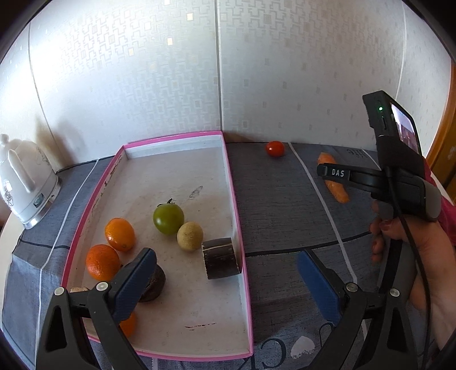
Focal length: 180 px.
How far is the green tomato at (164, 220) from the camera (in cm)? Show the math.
Actual size ≈ 3.2 cm
Endpoints: (156, 228), (180, 207)
Size in the image = sqrt((180 - 156)^2 + (228 - 207)^2) = 32 px
Distance = focal length * actual size / size in the image = 180 * 3.2 / 32 = 18.0 cm
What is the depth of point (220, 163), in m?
0.262
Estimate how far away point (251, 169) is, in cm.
25.2
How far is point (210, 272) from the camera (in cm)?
12.8
